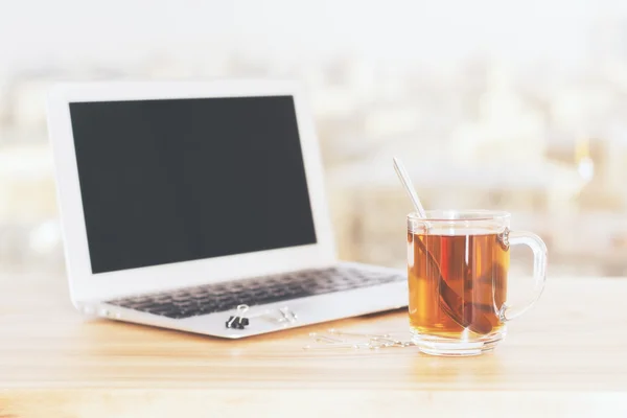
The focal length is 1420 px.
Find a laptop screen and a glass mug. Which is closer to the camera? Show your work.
Laptop screen: pixel (189, 180), depth ≈ 127.1 cm
Glass mug: pixel (464, 279), depth ≈ 99.5 cm
Compare the depths: 99.5 < 127.1
Closer to the camera: glass mug
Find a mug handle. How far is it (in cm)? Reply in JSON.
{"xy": [536, 270], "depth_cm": 103.2}
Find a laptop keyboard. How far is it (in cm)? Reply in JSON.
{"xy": [254, 292], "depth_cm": 118.6}
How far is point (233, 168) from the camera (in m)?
1.304
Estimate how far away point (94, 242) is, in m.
1.195
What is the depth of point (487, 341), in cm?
99.8
